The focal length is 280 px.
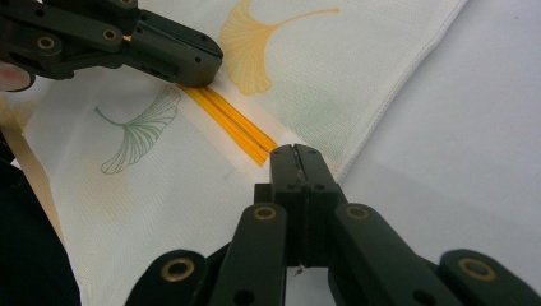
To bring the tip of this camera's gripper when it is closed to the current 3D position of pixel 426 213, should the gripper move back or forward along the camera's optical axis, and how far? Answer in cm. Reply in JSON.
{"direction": "back", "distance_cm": 2.2}

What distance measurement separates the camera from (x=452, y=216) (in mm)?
88

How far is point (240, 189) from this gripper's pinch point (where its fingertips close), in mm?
22

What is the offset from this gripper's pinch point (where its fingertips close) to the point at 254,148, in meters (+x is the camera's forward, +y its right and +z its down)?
(0.007, -0.015, -0.008)

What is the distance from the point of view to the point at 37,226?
0.864ft

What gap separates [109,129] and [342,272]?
0.151 m

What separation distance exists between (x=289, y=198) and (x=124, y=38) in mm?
103

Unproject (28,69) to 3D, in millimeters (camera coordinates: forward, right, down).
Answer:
(112, -98, -34)

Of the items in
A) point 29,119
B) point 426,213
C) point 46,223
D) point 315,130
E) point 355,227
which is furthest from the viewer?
point 46,223

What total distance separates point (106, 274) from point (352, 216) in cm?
12.3

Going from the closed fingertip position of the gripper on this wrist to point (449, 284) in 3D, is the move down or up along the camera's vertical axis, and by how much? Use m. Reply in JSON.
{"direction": "down", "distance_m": 0.018}

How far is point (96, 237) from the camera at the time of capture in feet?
0.450

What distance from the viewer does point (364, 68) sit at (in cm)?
11.6

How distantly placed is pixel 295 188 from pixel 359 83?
0.210ft

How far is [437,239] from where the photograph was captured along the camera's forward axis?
8.7 cm

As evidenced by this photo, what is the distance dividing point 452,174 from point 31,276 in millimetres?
329

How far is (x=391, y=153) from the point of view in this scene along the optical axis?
0.330ft

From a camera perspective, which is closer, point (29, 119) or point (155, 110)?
point (155, 110)

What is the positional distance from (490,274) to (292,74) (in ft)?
0.331

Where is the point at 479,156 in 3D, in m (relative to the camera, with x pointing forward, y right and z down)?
(0.091, 0.069, 0.001)

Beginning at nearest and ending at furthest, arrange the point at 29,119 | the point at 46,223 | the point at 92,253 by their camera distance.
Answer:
the point at 92,253
the point at 29,119
the point at 46,223

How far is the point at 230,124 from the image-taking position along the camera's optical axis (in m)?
0.129

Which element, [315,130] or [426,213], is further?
[315,130]

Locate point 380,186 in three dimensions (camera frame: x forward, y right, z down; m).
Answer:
(0.098, 0.039, 0.012)

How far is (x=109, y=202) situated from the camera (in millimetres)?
141

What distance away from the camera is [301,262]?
75 millimetres

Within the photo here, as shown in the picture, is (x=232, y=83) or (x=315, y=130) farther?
(x=232, y=83)
